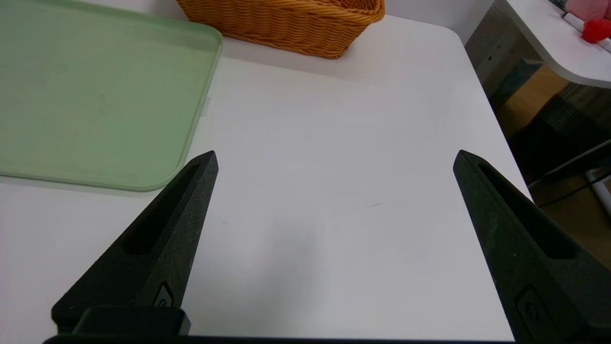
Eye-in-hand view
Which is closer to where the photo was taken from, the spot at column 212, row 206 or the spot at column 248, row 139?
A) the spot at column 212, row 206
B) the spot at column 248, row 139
A) the spot at column 212, row 206
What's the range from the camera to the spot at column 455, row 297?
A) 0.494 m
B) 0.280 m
B) 0.280 m
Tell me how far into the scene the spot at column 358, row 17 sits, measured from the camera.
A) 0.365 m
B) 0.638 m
A) 0.365 m
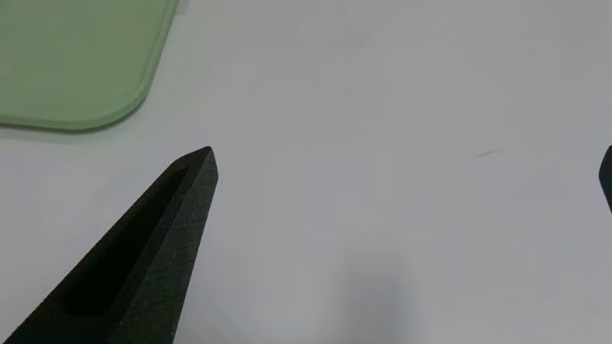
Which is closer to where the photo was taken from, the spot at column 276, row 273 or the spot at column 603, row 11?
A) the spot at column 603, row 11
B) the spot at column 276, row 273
B) the spot at column 276, row 273
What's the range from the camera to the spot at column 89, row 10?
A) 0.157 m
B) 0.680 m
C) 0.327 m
C) 0.327 m
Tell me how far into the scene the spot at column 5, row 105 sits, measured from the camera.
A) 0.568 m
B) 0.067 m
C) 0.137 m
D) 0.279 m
D) 0.279 m
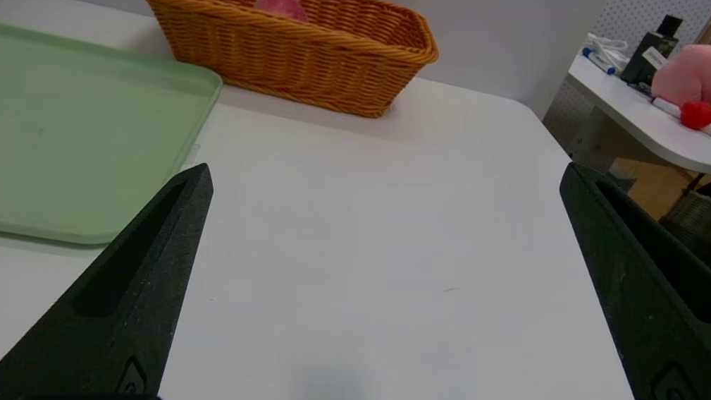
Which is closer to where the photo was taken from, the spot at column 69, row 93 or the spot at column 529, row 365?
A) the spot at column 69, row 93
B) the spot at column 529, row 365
B) the spot at column 529, row 365
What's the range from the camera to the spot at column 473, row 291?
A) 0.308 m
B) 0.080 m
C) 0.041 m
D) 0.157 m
A) 0.308 m
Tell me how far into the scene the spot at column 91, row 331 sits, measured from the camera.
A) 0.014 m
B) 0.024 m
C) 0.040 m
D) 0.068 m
D) 0.068 m
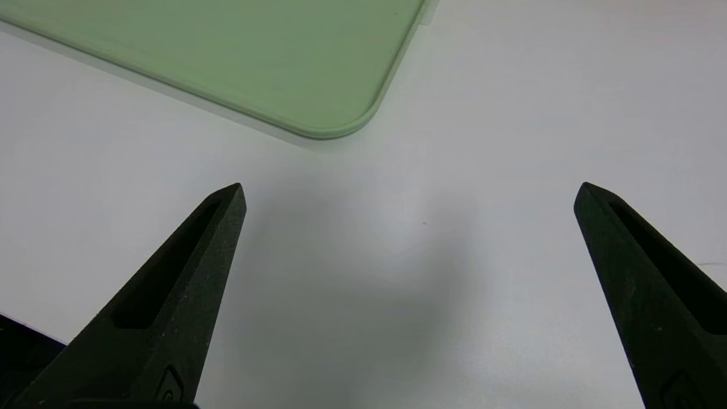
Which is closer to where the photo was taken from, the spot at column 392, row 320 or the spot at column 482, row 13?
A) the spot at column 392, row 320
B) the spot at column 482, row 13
A) the spot at column 392, row 320
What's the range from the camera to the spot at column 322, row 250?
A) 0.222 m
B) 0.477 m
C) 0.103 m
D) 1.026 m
A) 0.222 m
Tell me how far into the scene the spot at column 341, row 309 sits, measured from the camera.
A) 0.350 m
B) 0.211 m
B) 0.211 m
